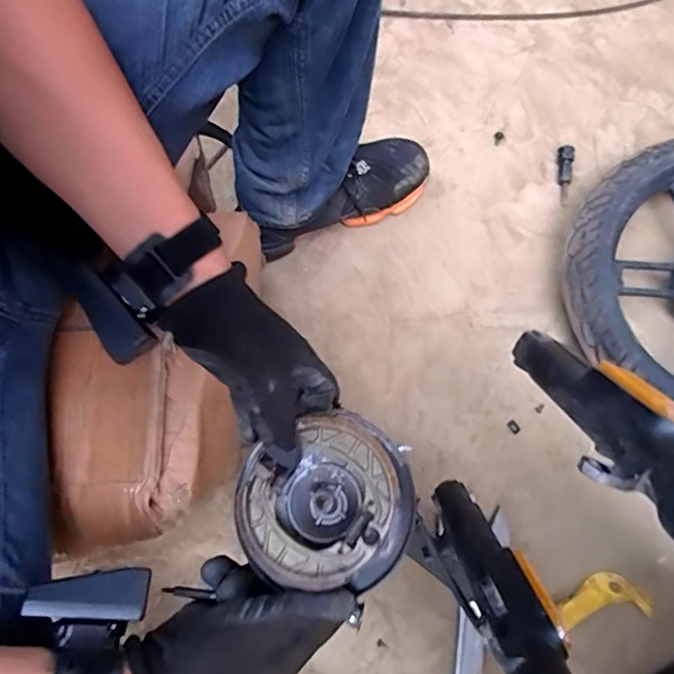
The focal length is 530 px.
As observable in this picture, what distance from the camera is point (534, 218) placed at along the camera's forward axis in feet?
2.382

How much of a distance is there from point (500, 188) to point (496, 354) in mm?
234

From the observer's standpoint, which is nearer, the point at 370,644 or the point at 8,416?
the point at 8,416

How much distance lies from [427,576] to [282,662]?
0.342 m

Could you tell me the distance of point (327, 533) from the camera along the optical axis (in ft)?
1.289

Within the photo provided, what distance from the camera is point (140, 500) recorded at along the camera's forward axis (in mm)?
435

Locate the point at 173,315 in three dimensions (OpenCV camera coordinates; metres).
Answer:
(-0.106, -0.014, 0.346)

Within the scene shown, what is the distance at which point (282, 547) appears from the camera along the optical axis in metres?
0.353

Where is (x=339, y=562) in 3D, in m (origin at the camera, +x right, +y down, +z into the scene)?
(0.002, 0.145, 0.343)

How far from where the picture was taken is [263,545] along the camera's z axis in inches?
13.90

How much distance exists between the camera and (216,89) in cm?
36.3

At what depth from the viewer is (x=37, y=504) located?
39.4 centimetres

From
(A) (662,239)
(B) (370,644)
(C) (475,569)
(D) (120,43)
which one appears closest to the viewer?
(D) (120,43)

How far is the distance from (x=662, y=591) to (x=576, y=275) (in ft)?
1.240

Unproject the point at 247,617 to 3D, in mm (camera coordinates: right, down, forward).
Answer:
(-53, 166, 315)

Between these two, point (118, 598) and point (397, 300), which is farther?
point (397, 300)

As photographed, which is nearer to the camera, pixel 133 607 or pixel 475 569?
pixel 133 607

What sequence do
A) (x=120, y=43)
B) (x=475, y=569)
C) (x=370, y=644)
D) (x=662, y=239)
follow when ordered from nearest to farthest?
(x=120, y=43)
(x=475, y=569)
(x=370, y=644)
(x=662, y=239)

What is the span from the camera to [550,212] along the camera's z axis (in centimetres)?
72.7

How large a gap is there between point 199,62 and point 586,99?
0.632m

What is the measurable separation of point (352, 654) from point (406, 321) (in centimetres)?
40.1

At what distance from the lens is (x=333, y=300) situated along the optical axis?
71.3 cm

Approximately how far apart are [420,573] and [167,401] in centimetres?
36.9
